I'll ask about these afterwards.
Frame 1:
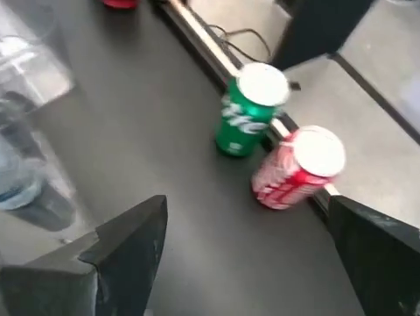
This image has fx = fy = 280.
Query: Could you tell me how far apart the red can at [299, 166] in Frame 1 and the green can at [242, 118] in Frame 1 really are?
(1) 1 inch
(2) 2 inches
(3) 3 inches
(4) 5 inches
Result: 3
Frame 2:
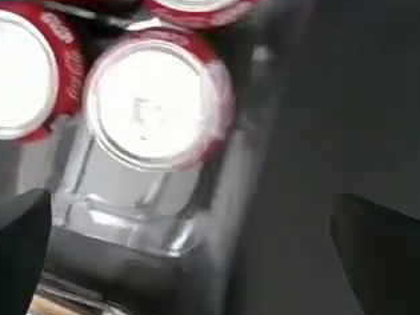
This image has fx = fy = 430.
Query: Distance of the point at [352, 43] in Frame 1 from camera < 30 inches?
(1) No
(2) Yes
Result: 1
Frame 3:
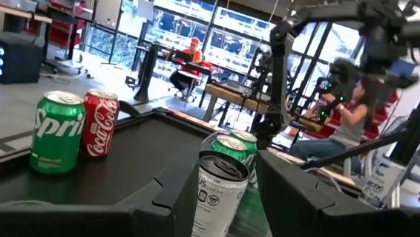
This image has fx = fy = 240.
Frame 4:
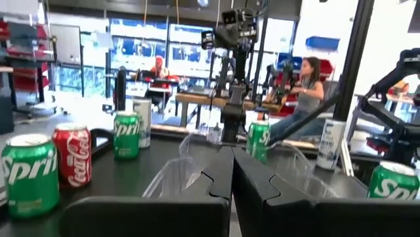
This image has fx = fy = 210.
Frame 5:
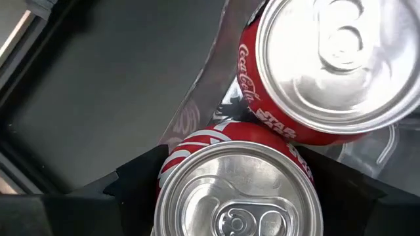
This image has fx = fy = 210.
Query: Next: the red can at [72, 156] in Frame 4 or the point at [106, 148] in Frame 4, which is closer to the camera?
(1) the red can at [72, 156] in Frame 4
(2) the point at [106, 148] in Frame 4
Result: 1
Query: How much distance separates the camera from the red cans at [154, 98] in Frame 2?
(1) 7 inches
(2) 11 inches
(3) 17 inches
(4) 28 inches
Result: 1
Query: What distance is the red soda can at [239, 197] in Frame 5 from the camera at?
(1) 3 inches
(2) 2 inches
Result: 1
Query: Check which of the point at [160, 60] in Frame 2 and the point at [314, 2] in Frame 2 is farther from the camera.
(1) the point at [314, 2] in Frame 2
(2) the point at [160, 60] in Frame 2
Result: 1
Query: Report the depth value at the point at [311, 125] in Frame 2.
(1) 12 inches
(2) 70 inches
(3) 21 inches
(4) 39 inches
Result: 1
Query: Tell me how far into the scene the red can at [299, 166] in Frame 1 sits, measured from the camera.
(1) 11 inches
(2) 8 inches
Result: 1
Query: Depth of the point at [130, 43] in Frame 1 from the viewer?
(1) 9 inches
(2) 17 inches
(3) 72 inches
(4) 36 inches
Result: 2
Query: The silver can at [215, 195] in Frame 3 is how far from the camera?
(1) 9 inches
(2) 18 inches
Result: 1
